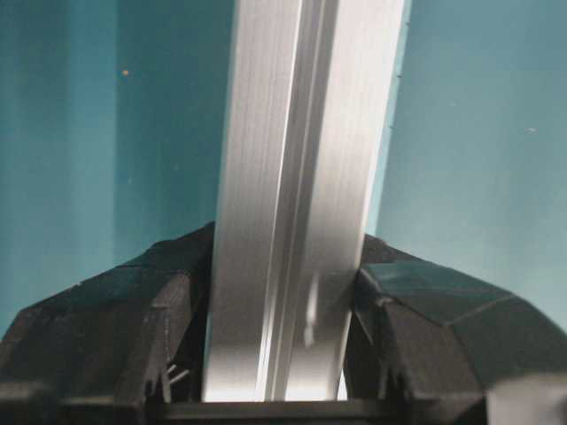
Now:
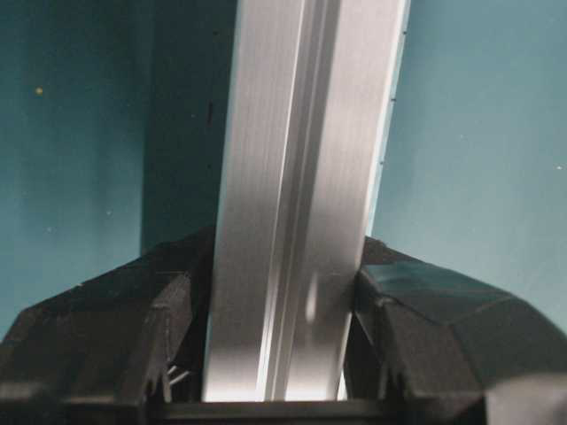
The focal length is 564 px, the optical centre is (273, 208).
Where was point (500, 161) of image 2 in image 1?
[486, 124]
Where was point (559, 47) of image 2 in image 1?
[531, 33]
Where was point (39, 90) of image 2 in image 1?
[127, 72]
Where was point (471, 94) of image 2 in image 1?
[463, 71]
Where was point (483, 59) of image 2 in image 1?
[471, 43]
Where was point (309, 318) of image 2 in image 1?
moved
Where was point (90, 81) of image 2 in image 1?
[167, 64]
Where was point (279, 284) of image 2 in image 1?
moved
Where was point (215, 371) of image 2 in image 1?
moved
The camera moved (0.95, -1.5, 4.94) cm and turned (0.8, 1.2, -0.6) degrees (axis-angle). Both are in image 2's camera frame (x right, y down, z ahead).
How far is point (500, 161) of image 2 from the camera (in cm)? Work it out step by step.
Same point in image 1: (486, 124)
Lens distortion: small
Without the rotation = (486, 124) rotated by (-0.8, -1.2, 0.6) degrees = (473, 135)
Parallax in x = 473 − 500 = -27 px
Pixels from centre = 473 − 273 = 200 px
Depth = (focal length × move right − pixels from centre × move ahead) ÷ parallax = (564 × 0.95 − 200 × 4.94) ÷ (-27) = (535.8 − 988) ÷ (-27) = -452.2 ÷ (-27) = 16.7 cm
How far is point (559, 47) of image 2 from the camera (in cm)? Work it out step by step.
Same point in image 1: (531, 33)
Lens distortion: small
Without the rotation = (531, 33) rotated by (-0.8, -1.2, 0.6) degrees = (518, 46)
Parallax in x = 518 − 559 = -41 px
Pixels from centre = 518 − 273 = 245 px
Depth = (focal length × move right − pixels from centre × move ahead) ÷ parallax = (564 × 0.95 − 245 × 4.94) ÷ (-41) = (535.8 − 1210.3) ÷ (-41) = -674.5 ÷ (-41) = 16.5 cm
